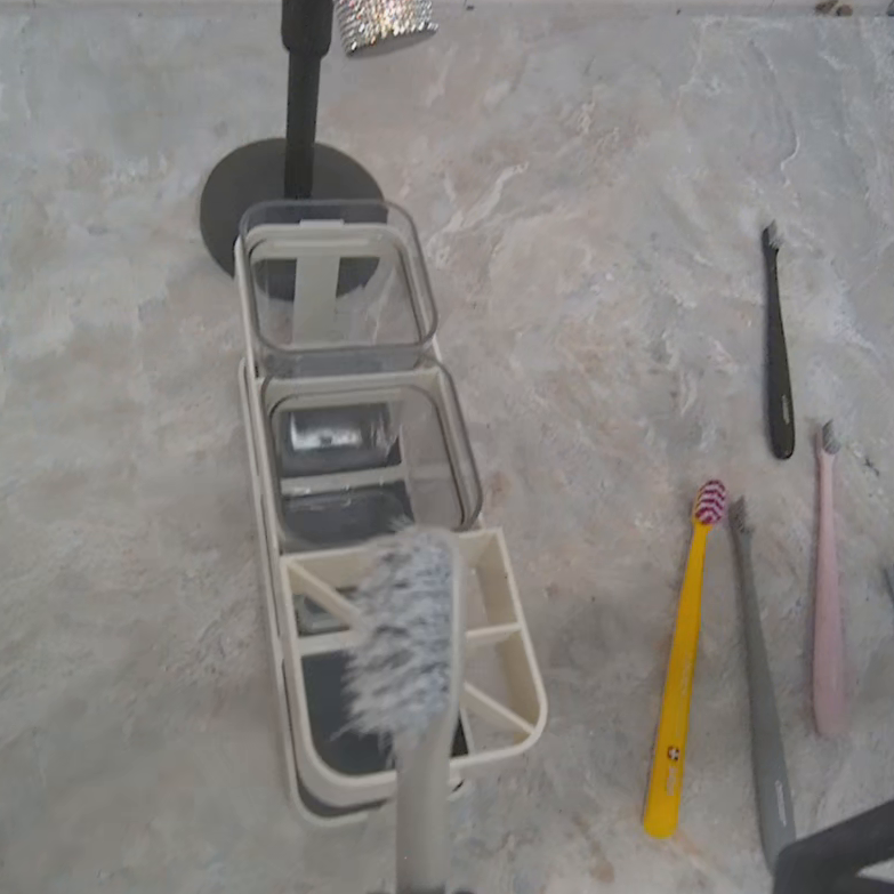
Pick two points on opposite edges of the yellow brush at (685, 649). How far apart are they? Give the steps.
Physical size ~ 17.2 cm
Opposite edges: (657, 837), (712, 479)
Size in the image = sqrt((712 - 657)**2 + (837 - 479)**2) = 362 px
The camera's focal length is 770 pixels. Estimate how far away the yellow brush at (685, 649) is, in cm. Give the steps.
Distance from the camera = focal length * physical size / size in the image = 770 * 17.2 / 362 = 36.6 cm
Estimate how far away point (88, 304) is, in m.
0.41
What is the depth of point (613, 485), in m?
0.42
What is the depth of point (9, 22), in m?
0.49
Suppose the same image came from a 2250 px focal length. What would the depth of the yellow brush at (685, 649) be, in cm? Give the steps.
Distance from the camera = focal length * physical size / size in the image = 2250 * 17.2 / 362 = 106.9 cm
